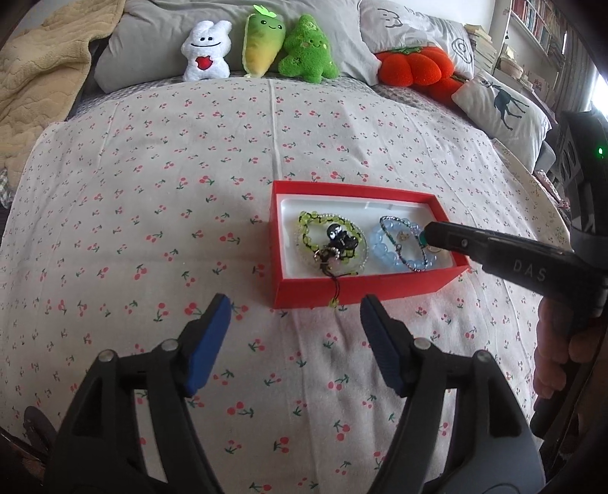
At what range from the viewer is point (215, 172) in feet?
0.848

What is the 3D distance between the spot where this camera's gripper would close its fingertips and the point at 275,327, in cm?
5.7

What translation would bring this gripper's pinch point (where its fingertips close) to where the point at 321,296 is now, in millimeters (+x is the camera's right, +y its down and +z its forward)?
(21, 9, 42)

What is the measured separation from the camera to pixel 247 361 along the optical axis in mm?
153

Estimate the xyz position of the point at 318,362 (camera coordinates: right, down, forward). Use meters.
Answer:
(0.019, 0.095, 0.162)

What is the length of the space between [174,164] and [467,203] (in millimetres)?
454

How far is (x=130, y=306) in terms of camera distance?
157 mm

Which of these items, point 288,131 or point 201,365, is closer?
point 201,365

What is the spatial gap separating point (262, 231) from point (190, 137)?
20.0 cm

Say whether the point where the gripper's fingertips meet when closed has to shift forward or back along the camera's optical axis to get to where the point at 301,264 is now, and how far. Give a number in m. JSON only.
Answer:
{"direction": "forward", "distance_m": 0.042}

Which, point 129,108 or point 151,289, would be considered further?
point 129,108

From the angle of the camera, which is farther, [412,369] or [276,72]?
[276,72]

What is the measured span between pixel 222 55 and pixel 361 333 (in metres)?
0.615

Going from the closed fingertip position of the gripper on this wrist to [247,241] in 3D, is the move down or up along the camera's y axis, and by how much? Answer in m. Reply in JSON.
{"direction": "up", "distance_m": 0.033}

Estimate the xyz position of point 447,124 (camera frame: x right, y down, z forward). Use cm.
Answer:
(37.8, -28.4, 43.5)

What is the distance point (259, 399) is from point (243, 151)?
0.937 feet

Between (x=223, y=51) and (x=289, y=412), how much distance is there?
65.8cm

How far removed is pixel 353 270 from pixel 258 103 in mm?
315

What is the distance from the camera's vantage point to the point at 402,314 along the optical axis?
19.4cm

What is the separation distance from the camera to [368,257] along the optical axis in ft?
0.613

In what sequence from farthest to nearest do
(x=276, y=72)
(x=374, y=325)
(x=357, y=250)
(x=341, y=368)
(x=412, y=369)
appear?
(x=276, y=72) → (x=357, y=250) → (x=341, y=368) → (x=374, y=325) → (x=412, y=369)

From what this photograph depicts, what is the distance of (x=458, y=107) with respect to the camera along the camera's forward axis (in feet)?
1.930

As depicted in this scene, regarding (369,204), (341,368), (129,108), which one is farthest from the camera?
(129,108)

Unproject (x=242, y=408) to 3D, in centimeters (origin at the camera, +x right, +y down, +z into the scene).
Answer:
(-3.7, 12.1, 13.2)

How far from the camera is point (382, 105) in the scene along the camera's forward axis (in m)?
0.407

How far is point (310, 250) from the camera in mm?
176

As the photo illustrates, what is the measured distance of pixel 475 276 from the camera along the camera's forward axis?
22.8 cm
